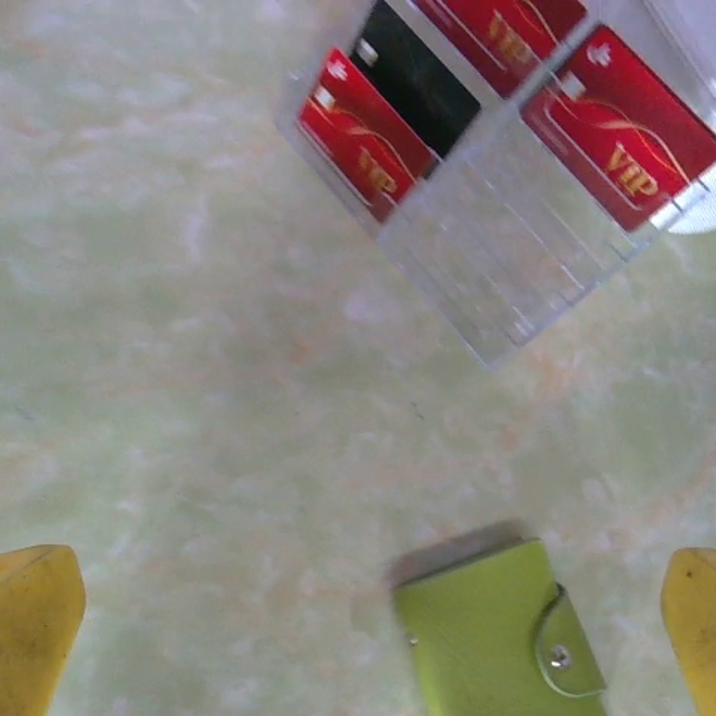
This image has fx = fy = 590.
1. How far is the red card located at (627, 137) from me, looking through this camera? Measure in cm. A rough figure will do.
It's roughly 29 cm from the lens.
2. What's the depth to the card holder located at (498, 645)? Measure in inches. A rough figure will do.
Close to 10 in.
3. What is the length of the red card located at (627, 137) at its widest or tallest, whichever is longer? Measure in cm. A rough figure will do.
About 9 cm, I think.
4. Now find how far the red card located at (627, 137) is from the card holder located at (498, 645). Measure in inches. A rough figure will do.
Just about 10 in.
